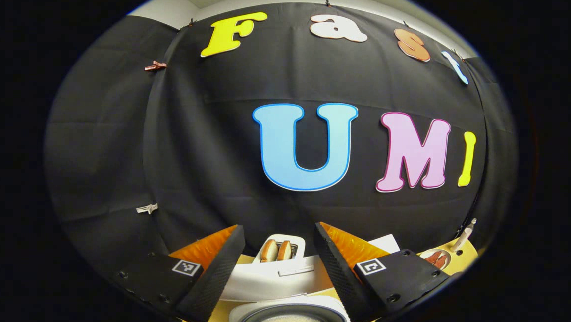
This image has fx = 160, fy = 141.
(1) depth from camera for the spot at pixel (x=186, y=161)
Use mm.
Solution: Looks like 505mm.
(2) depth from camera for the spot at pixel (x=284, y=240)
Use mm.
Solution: Looks like 434mm.
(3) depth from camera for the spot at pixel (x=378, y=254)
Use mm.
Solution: Looks like 80mm.
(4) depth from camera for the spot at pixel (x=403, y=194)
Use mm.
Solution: Looks like 422mm.
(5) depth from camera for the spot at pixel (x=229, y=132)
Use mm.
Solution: Looks like 486mm.
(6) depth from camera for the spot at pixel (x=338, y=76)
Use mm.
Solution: Looks like 425mm.
